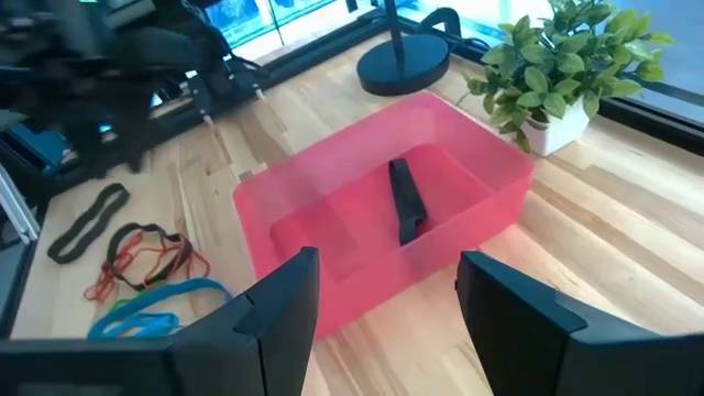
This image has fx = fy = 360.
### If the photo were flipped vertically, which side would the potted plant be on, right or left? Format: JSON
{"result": "right"}

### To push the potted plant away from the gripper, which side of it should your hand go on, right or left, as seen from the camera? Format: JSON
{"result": "left"}

